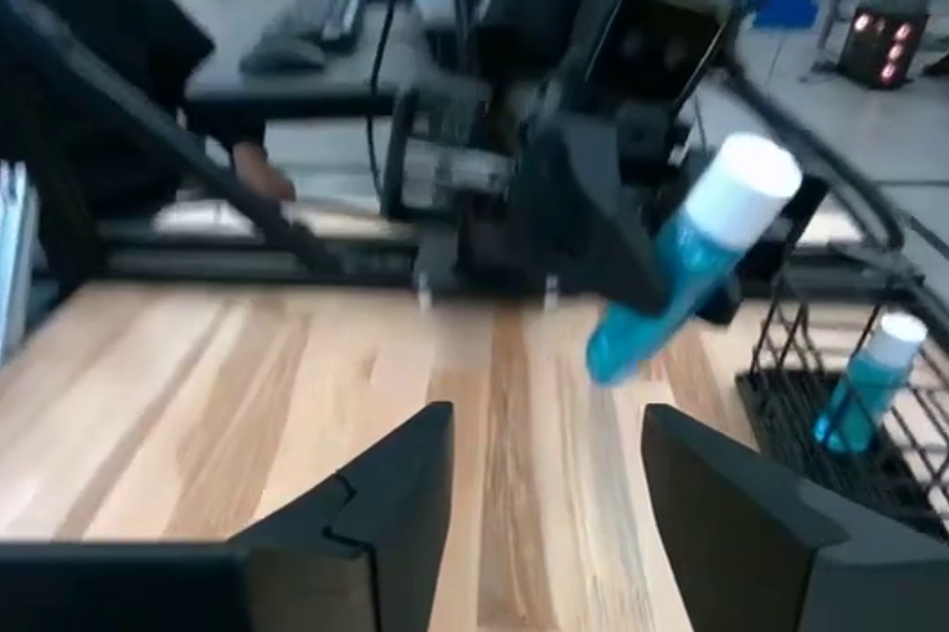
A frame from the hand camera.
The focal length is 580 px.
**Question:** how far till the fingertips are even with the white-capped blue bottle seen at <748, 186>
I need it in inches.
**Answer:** roughly 2.0 in

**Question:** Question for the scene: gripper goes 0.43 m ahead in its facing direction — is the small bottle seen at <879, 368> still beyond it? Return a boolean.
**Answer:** false

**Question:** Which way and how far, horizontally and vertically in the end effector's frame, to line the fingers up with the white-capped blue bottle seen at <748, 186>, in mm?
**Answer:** right by 53 mm and up by 37 mm

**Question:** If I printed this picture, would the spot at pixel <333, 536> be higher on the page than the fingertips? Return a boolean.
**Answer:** false

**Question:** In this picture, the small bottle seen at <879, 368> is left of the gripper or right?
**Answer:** right

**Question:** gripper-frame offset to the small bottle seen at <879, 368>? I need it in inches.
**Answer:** right by 7.8 in, down by 3.0 in and forward by 7.5 in

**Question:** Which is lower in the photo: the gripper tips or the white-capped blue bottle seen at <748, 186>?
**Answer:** the gripper tips

